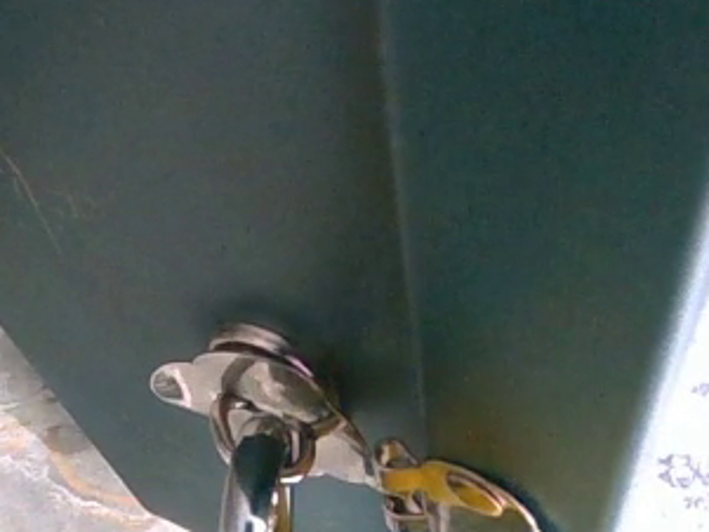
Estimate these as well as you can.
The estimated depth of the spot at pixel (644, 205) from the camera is 2.1 inches.
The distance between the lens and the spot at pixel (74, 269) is 3.5 inches.
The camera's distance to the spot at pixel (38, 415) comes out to 5.6 inches.
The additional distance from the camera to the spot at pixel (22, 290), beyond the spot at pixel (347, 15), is 1.9 inches.
